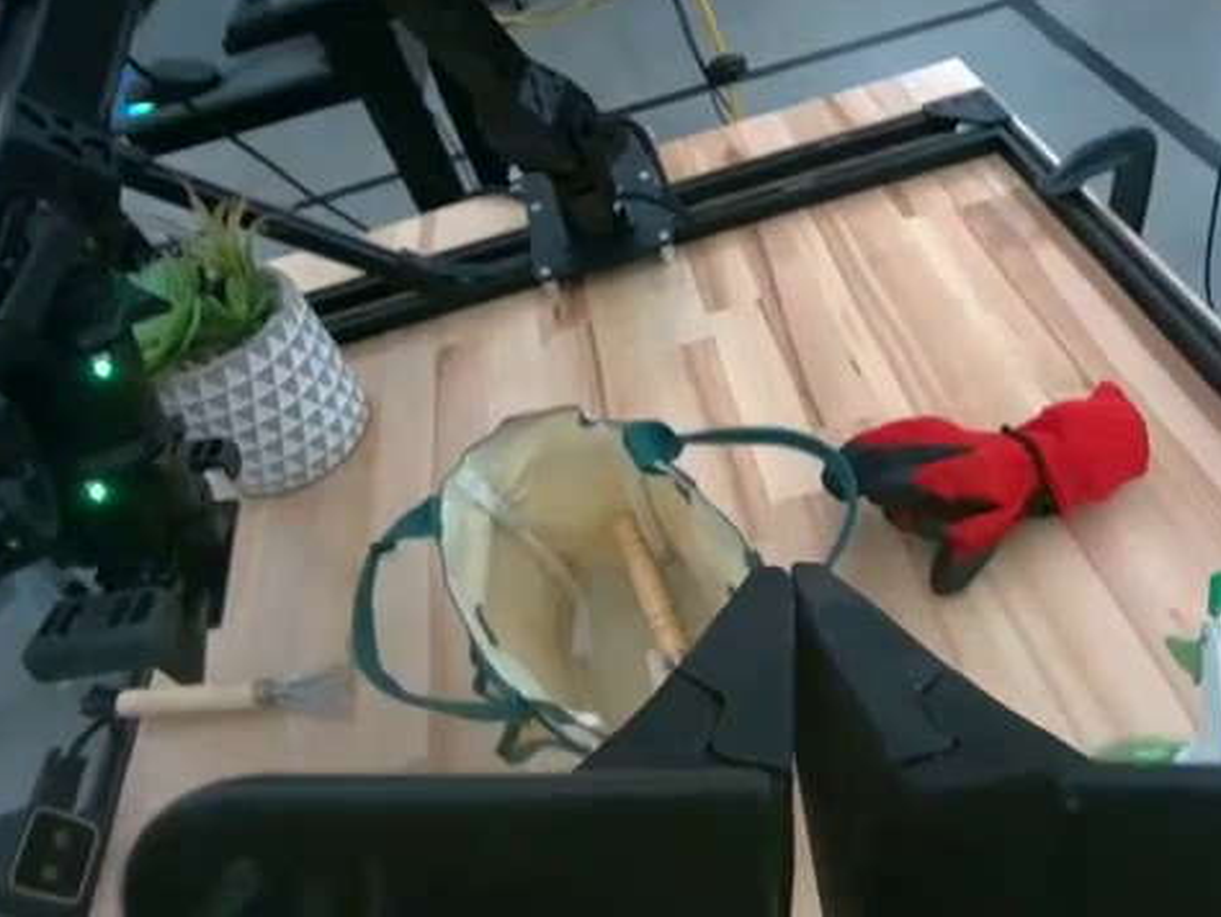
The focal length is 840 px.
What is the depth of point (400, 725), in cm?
49.0
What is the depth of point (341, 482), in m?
0.63
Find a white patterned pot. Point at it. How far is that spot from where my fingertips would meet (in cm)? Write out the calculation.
Where the fingertips would meet: at (791, 602), depth ≈ 10.9 cm
White patterned pot: at (271, 397), depth ≈ 58.1 cm
Ahead = object depth - fingertip depth = 58.1 - 10.9 = 47.2 cm
Right of the fingertips ≈ -31.7 cm
Down from the fingertips ≈ -6.2 cm
Straight-line distance = sqrt(ahead^2 + right^2 + down^2) = sqrt(47.2^2 + (-31.7)^2 + (-6.2)^2) = 57.2 cm
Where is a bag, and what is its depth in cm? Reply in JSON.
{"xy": [565, 501], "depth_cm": 47.0}
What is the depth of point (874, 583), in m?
0.49
